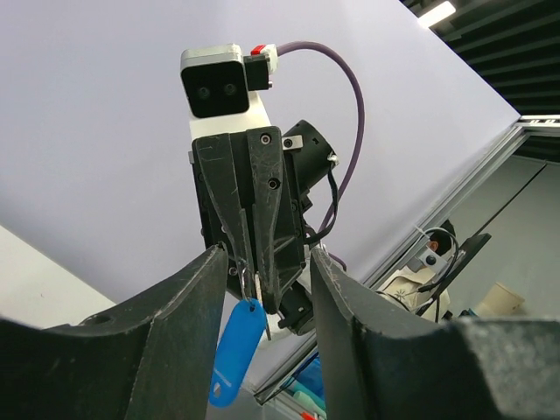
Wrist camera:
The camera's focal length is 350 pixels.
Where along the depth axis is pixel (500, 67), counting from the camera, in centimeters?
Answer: ~284.7 cm
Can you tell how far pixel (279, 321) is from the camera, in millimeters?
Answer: ~573 mm
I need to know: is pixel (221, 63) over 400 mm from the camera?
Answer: Nope
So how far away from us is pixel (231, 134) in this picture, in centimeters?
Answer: ~23.2 cm
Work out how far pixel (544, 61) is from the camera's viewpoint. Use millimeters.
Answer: ~2437 mm
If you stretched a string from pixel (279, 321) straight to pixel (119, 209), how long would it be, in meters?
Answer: ~0.486 m
